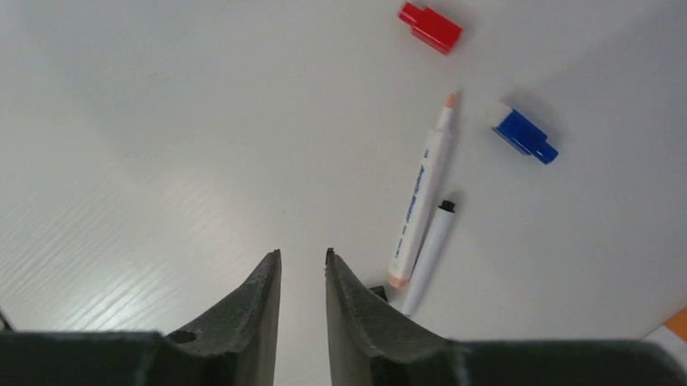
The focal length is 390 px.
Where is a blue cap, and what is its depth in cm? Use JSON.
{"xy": [520, 133], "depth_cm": 19.9}
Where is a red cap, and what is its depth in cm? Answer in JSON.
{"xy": [435, 29], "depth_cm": 19.9}
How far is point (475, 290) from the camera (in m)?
0.228
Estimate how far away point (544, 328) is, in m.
0.224
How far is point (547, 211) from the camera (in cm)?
21.2
